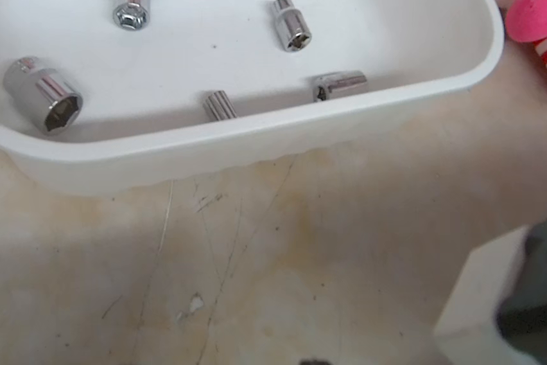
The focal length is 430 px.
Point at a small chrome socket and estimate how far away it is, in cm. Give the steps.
Location: (40, 90)
Endpoints: (22, 113), (60, 74)
Size in pixels = √((60 - 22)² + (113 - 74)²) = 54 px
Actual size ≈ 2.3 cm
Depth = focal length × actual size / size in pixels = 430 × 2.3 / 54 = 18.3 cm
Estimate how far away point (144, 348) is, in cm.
17.7
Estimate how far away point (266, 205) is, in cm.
21.5
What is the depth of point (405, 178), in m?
0.238
